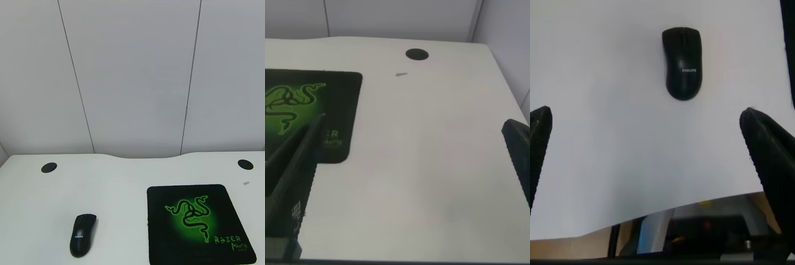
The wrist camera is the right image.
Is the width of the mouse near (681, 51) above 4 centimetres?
Yep.
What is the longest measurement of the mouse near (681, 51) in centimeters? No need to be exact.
About 11 centimetres.
